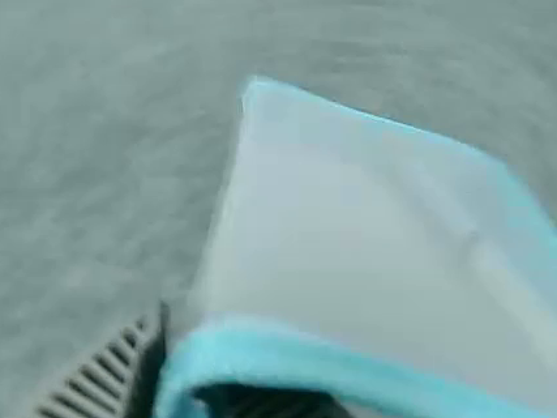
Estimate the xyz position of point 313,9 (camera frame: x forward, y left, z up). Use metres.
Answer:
(0.362, -0.020, 0.118)

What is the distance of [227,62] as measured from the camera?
32.1 centimetres

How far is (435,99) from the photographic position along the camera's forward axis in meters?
0.331

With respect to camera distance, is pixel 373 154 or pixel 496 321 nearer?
pixel 496 321

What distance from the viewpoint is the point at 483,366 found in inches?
8.49

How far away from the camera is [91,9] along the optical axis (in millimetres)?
330

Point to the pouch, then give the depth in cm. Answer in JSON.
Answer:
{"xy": [380, 261], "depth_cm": 23.2}

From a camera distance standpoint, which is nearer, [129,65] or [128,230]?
[128,230]

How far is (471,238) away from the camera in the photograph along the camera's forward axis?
0.824 ft

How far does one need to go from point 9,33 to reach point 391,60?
208 millimetres

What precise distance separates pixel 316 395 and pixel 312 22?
287mm

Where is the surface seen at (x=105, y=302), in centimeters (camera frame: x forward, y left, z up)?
(22.3, 6.7, -3.6)

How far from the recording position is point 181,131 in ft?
0.934

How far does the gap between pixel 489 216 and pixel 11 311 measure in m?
0.200

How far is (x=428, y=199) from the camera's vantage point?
261 millimetres

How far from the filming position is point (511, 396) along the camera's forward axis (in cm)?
21.2

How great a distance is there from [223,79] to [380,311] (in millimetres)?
157

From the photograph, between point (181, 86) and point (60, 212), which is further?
point (181, 86)
